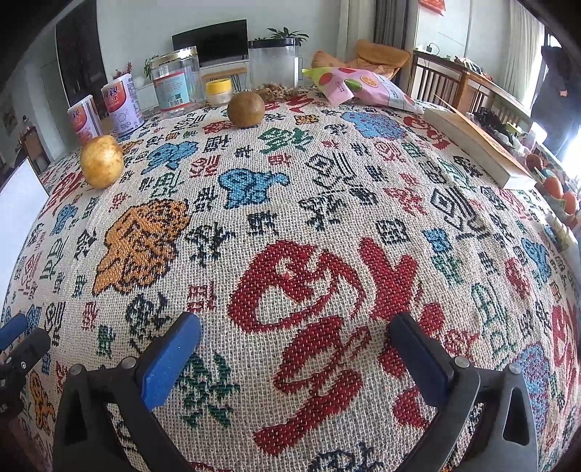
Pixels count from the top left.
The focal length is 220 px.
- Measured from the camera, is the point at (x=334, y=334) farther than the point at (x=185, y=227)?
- No.
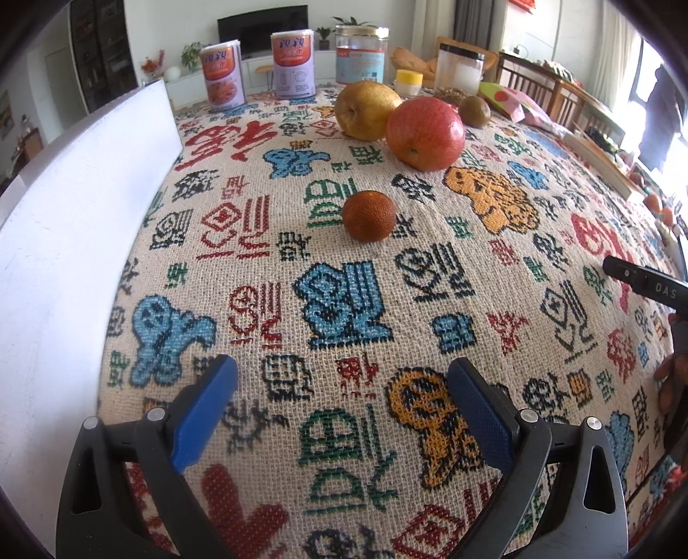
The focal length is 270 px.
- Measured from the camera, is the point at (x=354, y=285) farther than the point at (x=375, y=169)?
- No.
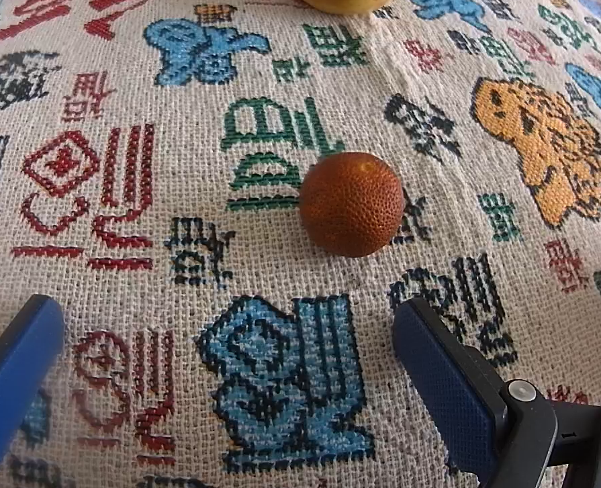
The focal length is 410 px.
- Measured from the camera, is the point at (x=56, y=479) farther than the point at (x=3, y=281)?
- No.
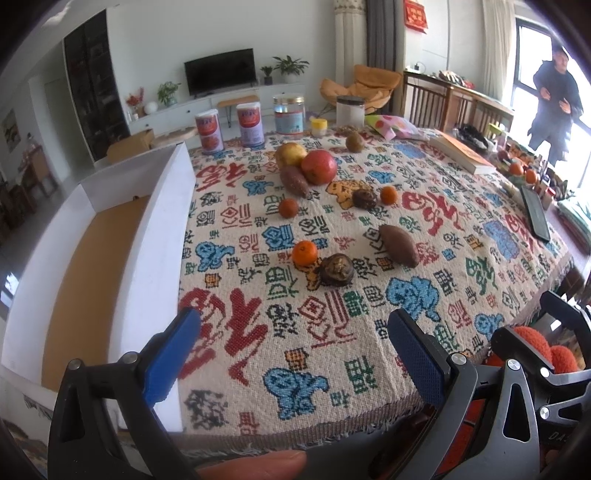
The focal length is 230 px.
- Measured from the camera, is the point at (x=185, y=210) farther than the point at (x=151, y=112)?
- No.
